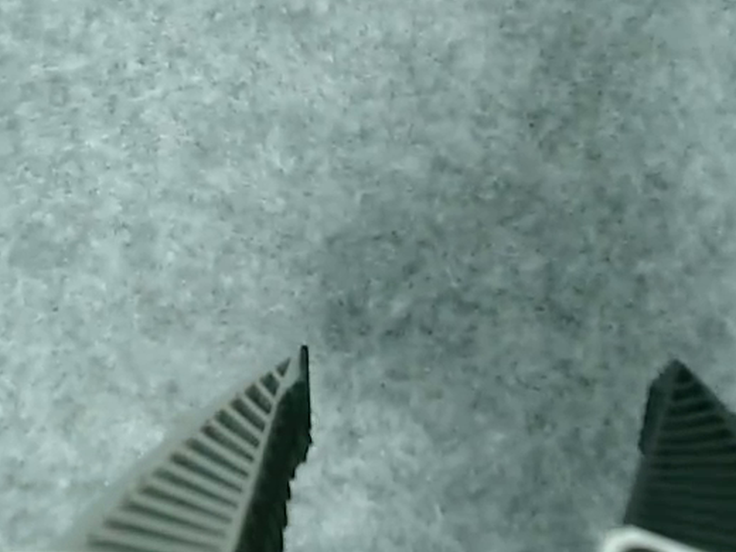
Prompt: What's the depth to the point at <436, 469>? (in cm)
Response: about 15.2 cm

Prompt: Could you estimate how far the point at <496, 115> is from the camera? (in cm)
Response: about 14.7 cm

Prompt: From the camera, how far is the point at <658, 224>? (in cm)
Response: about 15.2 cm

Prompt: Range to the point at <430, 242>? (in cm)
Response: about 14.8 cm

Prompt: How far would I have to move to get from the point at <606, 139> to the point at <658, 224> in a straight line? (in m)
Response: about 0.024 m

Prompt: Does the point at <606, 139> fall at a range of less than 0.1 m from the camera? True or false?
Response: false

